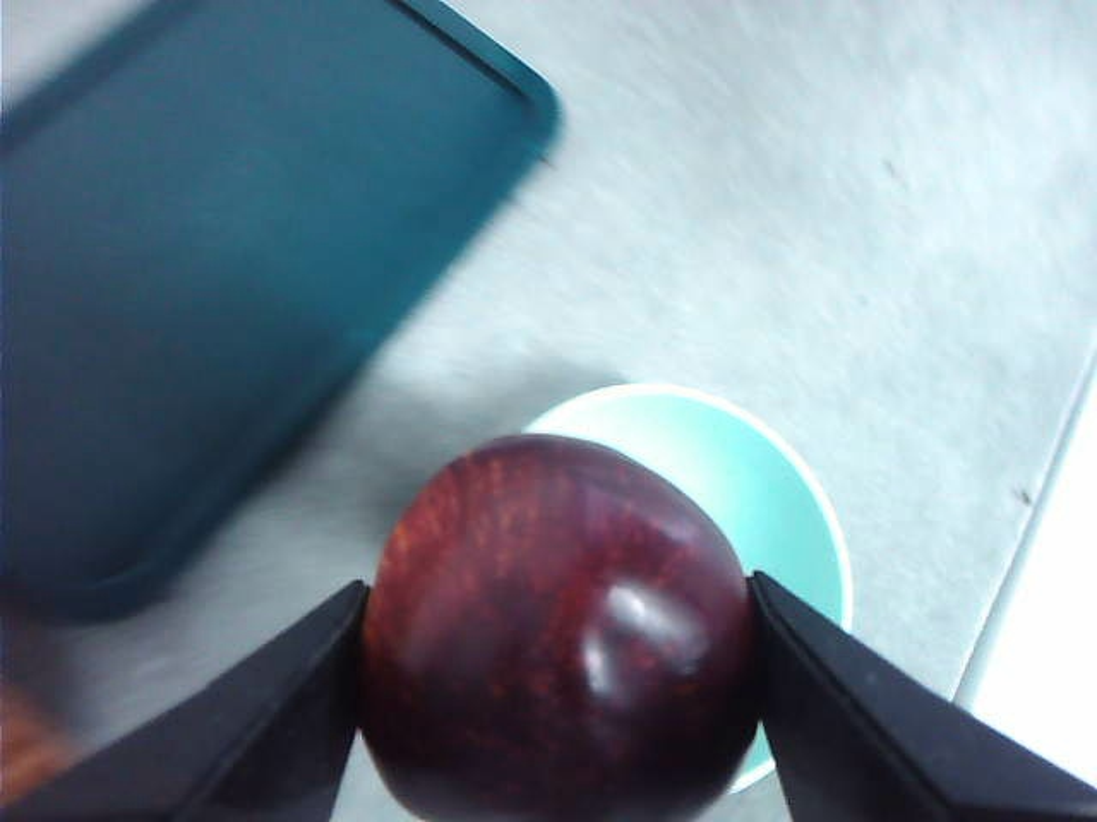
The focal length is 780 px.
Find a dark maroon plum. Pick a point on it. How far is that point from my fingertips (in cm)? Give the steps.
Where the fingertips would meet: pixel (567, 598), depth ≈ 12.3 cm
Dark maroon plum: pixel (557, 629), depth ≈ 9.7 cm
Ahead = object depth - fingertip depth = 9.7 - 12.3 = -2.6 cm
Right of the fingertips ≈ -0.1 cm
Down from the fingertips ≈ -0.2 cm
Distance = √(ahead² + right² + down²) = √((-2.6)² + (-0.1)² + (-0.2)²) = 2.6 cm
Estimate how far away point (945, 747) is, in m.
0.075
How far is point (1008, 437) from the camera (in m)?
0.340
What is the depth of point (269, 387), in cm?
27.6
